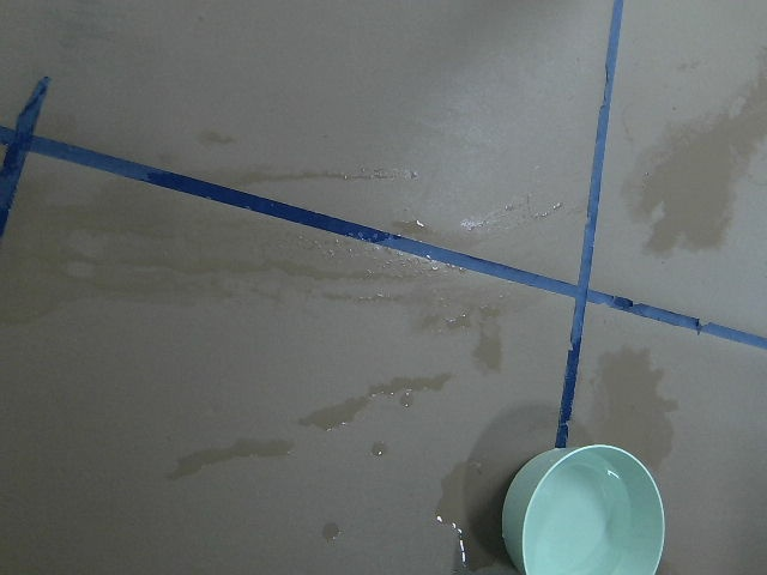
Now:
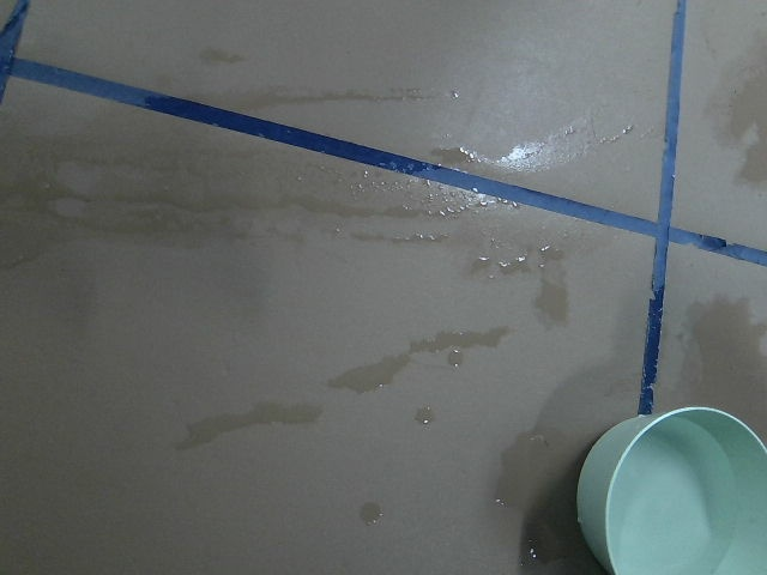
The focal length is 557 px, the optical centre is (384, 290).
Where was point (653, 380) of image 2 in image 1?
[569, 418]
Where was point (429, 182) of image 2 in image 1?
[390, 250]
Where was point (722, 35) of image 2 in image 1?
[639, 126]
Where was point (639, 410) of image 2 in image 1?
[556, 443]
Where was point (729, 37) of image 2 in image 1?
[644, 128]
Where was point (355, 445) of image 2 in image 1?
[320, 474]
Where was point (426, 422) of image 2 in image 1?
[379, 453]
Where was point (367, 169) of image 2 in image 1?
[338, 238]
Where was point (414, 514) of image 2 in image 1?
[367, 532]
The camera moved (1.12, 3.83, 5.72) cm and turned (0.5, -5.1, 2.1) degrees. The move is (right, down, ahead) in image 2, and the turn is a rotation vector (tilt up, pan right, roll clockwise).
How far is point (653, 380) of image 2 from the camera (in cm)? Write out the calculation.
Same point in image 1: (569, 418)
Lens distortion: small
Corrected for the turn = (569, 418) rotated by (-0.5, 5.1, -2.1) degrees = (631, 420)
Shift in y = 420 - 380 = 40 px
Pixels from centre = 420 - 290 = 130 px
Depth = (focal length * move down - pixels from centre * move ahead) / shift = (557 * 3.83 - 130 * 5.72) / 40 = (2133.31 - 743.6) / 40 = 1389.71 / 40 = 34.7 cm
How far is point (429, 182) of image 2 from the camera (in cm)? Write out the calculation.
Same point in image 1: (390, 250)
Lens distortion: small
Corrected for the turn = (390, 250) rotated by (-0.5, 5.1, -2.1) degrees = (438, 254)
Shift in y = 254 - 182 = 72 px
Pixels from centre = 254 - 290 = -36 px
Depth = (focal length * move down - pixels from centre * move ahead) / shift = (557 * 3.83 - (-36) * 5.72) / 72 = (2133.31 - (-205.92)) / 72 = 2339.23 / 72 = 32.5 cm
